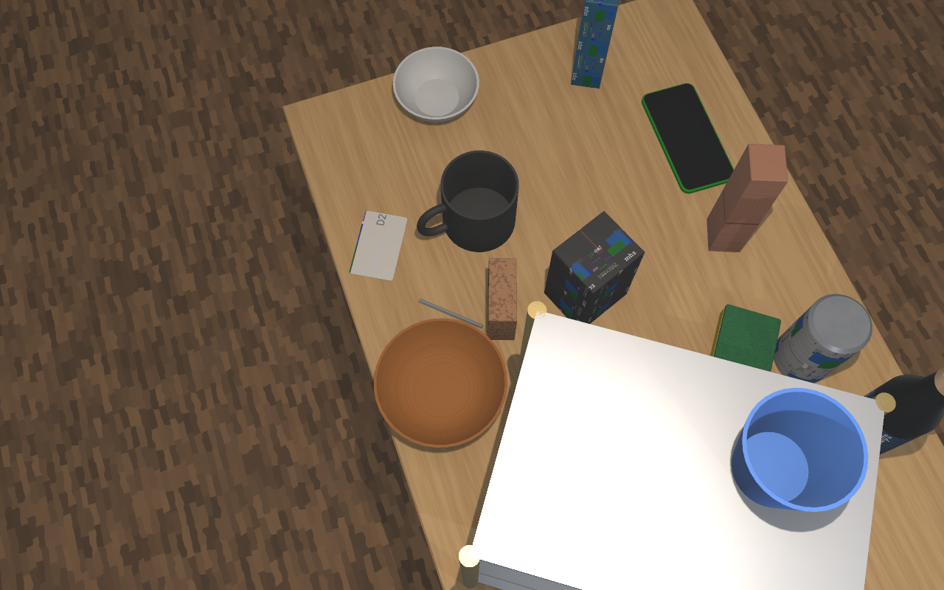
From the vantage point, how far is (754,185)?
3.012 ft

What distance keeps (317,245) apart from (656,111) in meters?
0.98

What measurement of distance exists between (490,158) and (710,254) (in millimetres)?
293

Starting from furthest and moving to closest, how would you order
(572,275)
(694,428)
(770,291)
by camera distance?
(770,291) > (572,275) > (694,428)

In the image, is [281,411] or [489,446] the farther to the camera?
[281,411]

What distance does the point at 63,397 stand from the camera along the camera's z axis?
5.877 ft

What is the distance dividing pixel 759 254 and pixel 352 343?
0.98 metres

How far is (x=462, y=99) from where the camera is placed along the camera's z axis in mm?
1143

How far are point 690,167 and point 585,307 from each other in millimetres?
270

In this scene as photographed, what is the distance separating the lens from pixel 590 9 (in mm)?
1021

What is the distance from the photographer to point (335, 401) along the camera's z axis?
5.866 ft

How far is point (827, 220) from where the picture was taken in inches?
76.25

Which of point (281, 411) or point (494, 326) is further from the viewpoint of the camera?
point (281, 411)

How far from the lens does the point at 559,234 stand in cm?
108.2

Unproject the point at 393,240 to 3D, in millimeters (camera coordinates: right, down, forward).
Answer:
(-96, -67, 1078)

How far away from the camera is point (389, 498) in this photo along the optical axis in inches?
67.61

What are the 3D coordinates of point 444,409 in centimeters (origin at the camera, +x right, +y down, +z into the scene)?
(-3.1, 13.0, 99.7)
